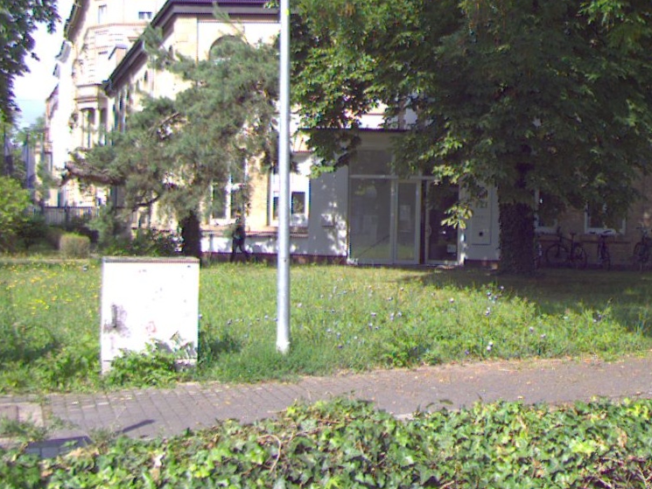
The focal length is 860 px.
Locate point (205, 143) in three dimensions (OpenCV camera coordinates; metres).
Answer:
(-2.73, -2.25, 19.99)

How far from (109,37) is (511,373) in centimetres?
5332

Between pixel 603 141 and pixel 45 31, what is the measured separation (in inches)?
967

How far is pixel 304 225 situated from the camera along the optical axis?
27274 millimetres

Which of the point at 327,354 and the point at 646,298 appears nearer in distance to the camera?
the point at 327,354

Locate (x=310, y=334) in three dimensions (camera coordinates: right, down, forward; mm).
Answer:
(-142, 831, 8371)

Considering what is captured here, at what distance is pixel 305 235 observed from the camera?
25.6m

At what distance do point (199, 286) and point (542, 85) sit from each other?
724cm

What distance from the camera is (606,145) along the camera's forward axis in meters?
13.5

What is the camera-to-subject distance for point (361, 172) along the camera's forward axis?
25.1m

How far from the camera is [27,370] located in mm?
7219

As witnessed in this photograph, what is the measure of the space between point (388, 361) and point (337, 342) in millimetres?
520

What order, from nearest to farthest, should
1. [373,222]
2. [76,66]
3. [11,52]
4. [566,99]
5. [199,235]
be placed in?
[566,99] < [199,235] < [373,222] < [11,52] < [76,66]

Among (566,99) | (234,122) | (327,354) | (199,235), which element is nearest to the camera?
(327,354)

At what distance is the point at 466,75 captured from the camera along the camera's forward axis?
13.4m

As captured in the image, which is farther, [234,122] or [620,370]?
[234,122]

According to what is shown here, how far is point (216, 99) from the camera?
20.8 metres

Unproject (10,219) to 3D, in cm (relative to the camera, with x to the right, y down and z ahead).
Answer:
(-963, -76, 2732)

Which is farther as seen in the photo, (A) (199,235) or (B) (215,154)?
(A) (199,235)

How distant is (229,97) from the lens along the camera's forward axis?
20.6 meters

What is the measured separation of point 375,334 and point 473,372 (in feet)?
4.01

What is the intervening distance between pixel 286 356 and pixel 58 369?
195 centimetres

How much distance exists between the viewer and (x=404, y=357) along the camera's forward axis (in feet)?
26.9
